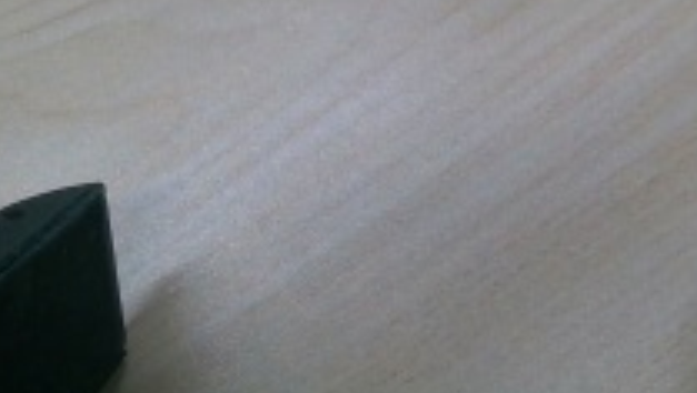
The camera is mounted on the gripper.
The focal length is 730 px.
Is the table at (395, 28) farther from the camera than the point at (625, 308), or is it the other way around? the table at (395, 28)
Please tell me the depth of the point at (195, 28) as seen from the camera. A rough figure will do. 12 cm
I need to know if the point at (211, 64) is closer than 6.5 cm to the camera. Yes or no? no
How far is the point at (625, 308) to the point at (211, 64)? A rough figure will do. 8 cm
